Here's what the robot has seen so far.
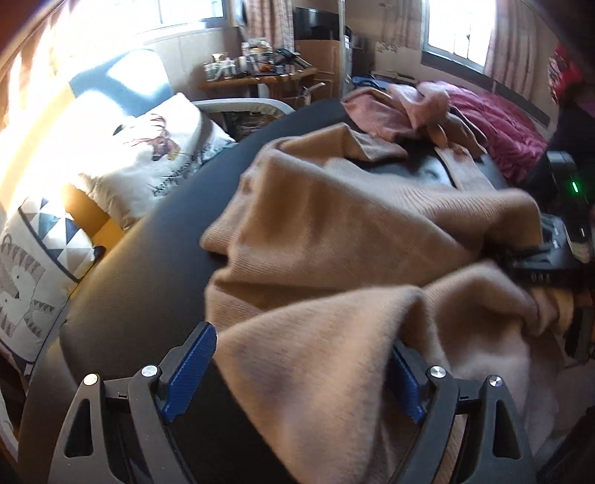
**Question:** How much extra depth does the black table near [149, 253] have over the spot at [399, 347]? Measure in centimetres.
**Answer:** Estimated 13.5 cm.

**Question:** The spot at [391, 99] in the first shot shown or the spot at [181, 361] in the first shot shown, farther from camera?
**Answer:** The spot at [391, 99] in the first shot shown, by depth.

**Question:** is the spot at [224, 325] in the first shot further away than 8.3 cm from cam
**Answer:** yes

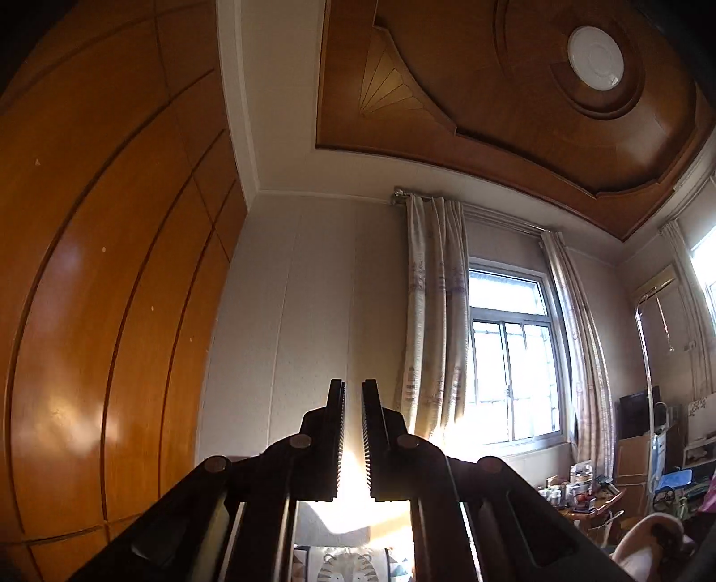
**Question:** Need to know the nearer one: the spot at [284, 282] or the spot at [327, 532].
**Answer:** The spot at [327, 532], by the look of it.

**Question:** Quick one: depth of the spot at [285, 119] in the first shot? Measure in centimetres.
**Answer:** Its depth is about 43.8 cm.

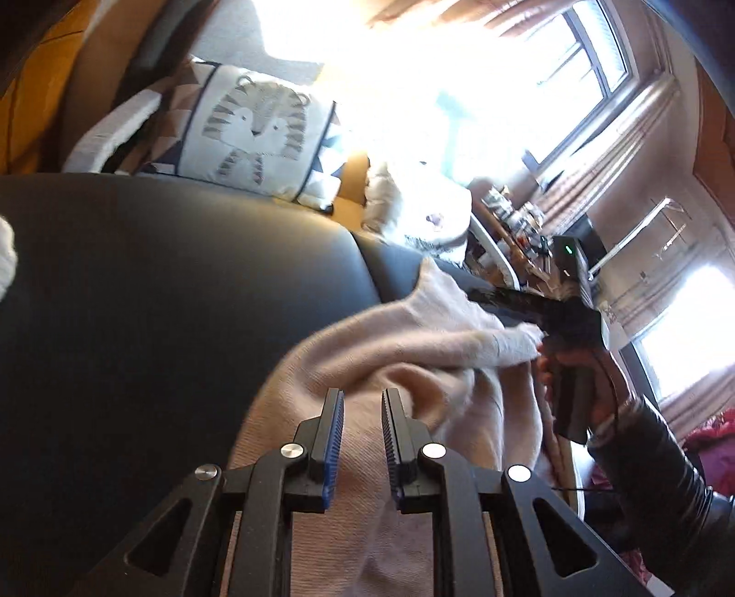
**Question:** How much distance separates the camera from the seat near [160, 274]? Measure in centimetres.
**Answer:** Close to 18.4 cm.

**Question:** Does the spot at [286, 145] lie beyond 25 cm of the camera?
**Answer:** yes

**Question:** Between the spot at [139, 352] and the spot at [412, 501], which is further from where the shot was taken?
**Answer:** It would be the spot at [139, 352].

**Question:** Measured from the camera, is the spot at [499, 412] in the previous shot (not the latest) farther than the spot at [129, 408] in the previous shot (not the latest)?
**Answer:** yes

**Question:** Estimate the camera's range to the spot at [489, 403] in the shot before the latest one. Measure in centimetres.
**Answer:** I'd estimate 159.0 cm.

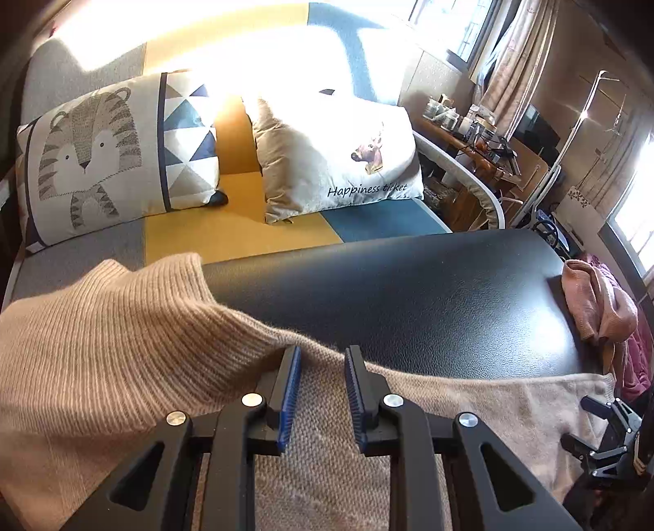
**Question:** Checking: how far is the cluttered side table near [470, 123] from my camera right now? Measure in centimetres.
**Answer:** 84.1 cm from the camera.

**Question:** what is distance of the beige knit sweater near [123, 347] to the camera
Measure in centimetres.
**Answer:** Roughly 9.8 cm from the viewpoint.

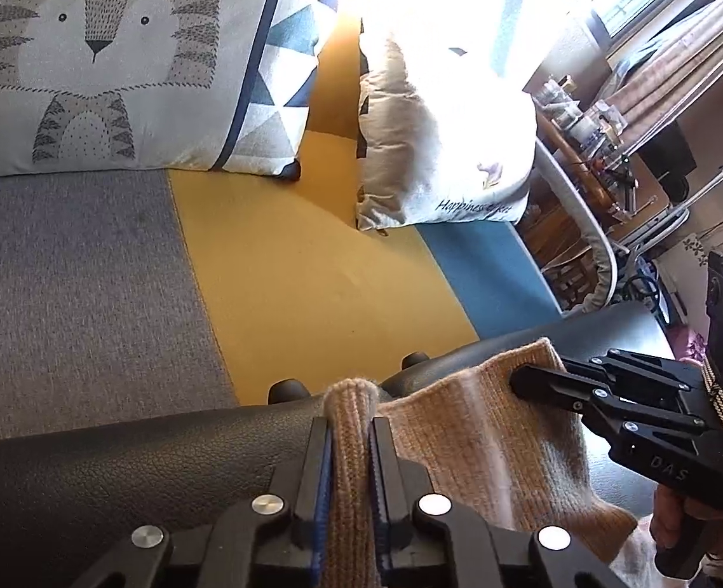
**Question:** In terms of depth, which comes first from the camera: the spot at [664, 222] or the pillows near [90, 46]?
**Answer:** The pillows near [90, 46] is nearer the lens.

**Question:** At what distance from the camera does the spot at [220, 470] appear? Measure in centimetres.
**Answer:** Looks like 11.5 cm.

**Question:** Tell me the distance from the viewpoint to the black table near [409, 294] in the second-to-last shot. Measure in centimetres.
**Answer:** It's about 18.9 cm away.

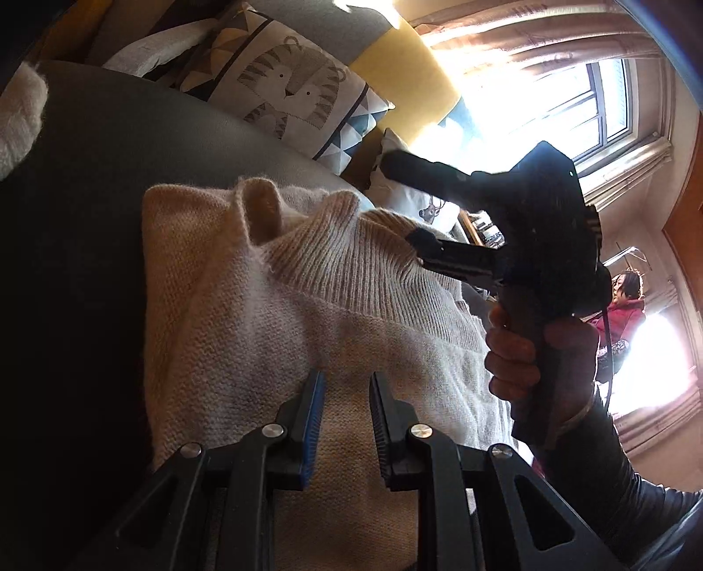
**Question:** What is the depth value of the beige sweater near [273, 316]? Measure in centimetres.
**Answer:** I'd say 11.8 cm.

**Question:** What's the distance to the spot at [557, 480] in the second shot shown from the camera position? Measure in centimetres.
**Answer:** About 115.8 cm.

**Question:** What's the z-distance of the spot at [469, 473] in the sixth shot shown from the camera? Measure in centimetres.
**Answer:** That's 6.1 cm.

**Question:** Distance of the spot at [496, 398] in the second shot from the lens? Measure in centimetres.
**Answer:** The camera is 160.7 cm from the spot at [496, 398] in the second shot.

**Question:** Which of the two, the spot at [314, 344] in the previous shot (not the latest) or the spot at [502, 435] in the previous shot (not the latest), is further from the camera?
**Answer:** The spot at [314, 344] in the previous shot (not the latest), by depth.

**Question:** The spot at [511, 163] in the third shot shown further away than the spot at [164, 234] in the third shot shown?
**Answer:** yes

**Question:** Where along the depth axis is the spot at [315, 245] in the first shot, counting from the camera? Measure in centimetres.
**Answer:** About 16.4 cm.

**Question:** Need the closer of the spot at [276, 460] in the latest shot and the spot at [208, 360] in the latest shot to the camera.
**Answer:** The spot at [276, 460] in the latest shot is closer.

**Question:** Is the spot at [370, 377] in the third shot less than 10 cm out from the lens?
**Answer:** no

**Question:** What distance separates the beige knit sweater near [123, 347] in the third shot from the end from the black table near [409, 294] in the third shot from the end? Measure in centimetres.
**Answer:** That's roughly 19.7 cm.

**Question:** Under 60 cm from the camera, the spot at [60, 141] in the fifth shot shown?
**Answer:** yes

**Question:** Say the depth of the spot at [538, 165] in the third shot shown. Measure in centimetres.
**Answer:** The depth is 143.9 cm.

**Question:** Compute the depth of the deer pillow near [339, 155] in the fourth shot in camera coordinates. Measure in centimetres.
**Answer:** Estimated at 49.1 cm.

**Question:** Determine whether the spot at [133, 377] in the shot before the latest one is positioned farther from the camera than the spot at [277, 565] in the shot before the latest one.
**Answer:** yes

